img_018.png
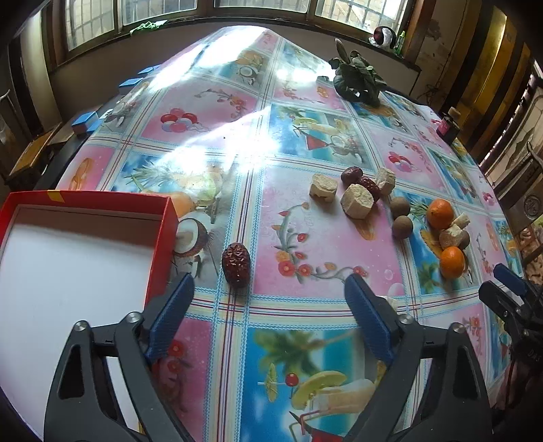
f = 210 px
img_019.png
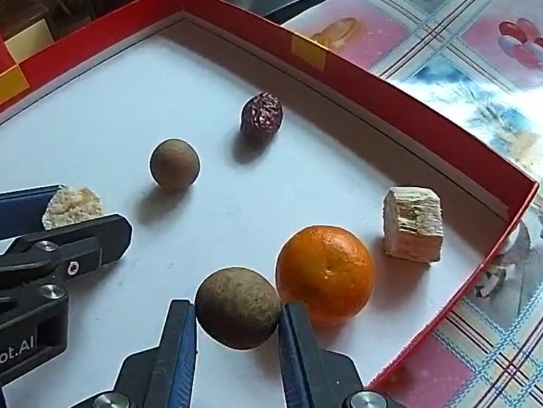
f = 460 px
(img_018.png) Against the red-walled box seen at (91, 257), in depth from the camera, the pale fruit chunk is farther.
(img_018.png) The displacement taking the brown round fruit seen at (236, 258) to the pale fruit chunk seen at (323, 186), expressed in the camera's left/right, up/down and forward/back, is 6.7 centimetres right, 5.4 centimetres up and 4.7 centimetres forward.
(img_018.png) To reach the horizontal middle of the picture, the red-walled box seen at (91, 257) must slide right.
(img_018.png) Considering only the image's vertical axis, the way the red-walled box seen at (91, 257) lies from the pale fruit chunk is down.
